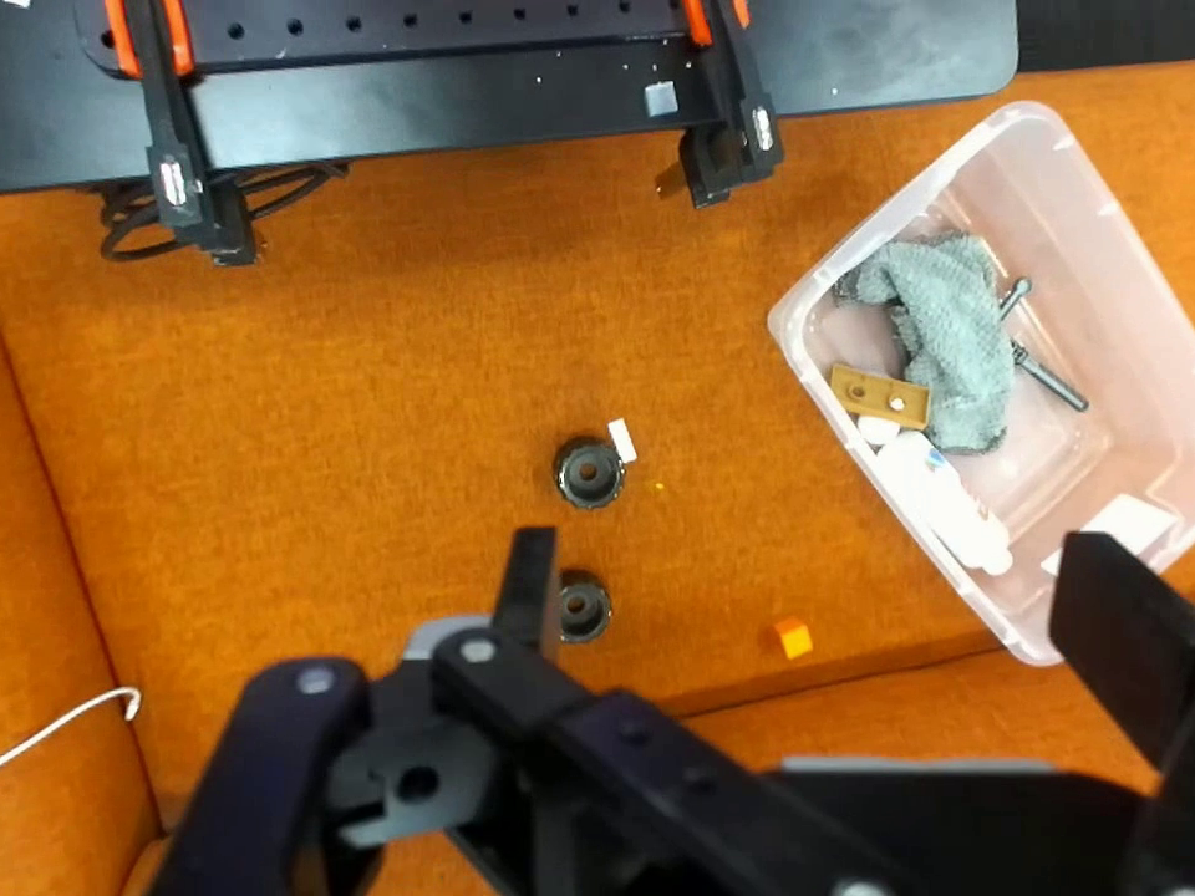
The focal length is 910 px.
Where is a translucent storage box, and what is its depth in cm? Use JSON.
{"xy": [1137, 468], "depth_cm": 82.2}
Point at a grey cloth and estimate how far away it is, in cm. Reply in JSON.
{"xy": [921, 278], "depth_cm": 74.2}
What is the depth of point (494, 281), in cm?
74.4
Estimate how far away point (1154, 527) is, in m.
0.767
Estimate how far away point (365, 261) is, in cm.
72.2
